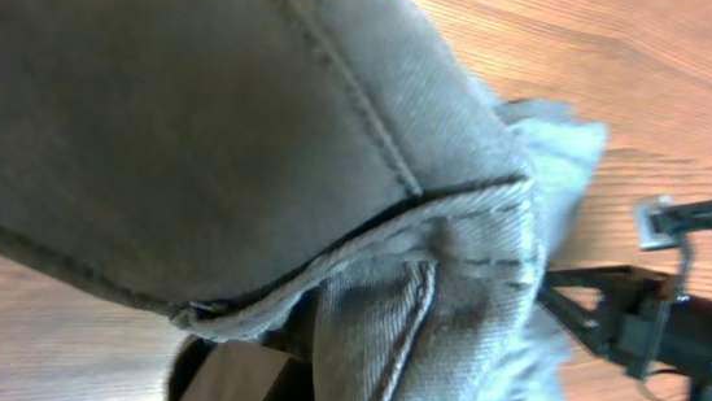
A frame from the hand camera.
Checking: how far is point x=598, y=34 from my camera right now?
It's 40.5 cm away.

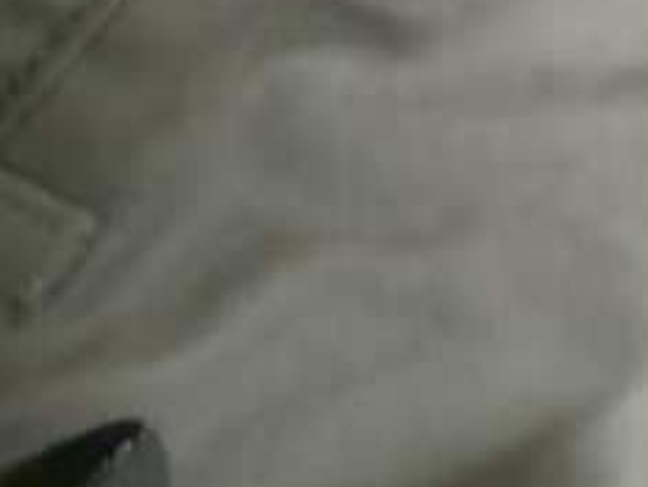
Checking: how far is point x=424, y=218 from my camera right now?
It's 11.8 cm away.

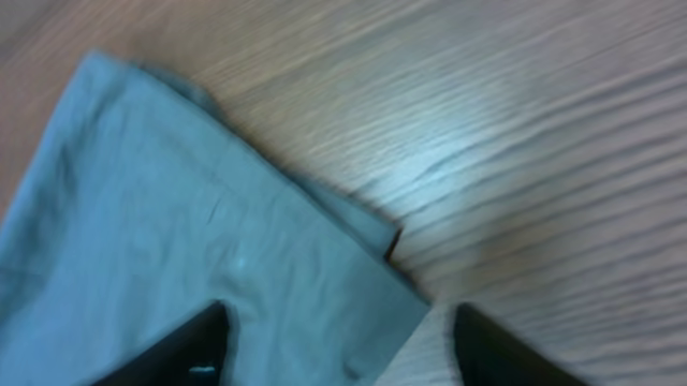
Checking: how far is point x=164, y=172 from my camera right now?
It's 27.0 cm away.

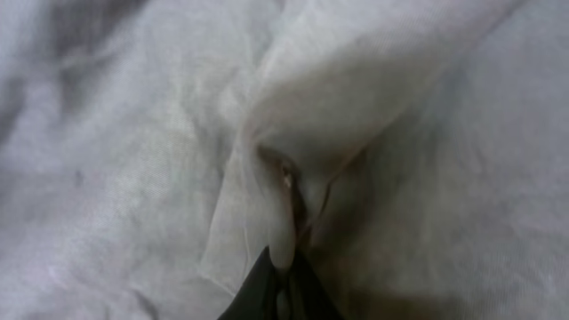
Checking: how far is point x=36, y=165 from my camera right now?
It's 13.3 cm away.

